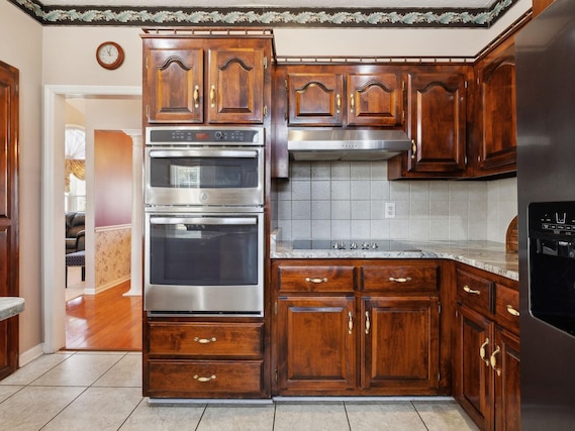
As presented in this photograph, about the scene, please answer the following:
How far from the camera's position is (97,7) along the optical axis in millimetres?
2840

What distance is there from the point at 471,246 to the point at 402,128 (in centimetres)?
90

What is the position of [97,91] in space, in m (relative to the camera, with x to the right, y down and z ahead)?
(-1.40, -0.92, 2.85)

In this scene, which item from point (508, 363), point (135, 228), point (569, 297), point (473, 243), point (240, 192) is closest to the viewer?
point (569, 297)

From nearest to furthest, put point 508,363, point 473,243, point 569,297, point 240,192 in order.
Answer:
point 569,297
point 508,363
point 240,192
point 473,243

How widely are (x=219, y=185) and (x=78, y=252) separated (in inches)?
176

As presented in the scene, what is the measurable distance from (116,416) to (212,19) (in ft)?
8.72

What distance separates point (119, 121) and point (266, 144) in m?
3.48

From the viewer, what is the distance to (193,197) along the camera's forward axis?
210 cm

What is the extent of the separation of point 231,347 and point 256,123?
1257mm

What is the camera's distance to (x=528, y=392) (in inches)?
41.5

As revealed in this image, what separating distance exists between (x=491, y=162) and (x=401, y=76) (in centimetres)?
78

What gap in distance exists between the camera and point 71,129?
7554mm

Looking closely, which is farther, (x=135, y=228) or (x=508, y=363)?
(x=135, y=228)

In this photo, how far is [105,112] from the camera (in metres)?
4.88

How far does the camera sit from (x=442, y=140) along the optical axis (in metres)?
2.42

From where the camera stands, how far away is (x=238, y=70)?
6.96 feet

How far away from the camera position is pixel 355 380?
2120mm

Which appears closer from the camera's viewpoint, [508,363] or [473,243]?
[508,363]

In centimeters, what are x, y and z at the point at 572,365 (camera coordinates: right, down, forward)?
(66, 35, 86)

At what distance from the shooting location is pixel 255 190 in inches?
82.5

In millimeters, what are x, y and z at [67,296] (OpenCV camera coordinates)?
(-2765, 1017, 4866)

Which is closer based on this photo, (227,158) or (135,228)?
(227,158)
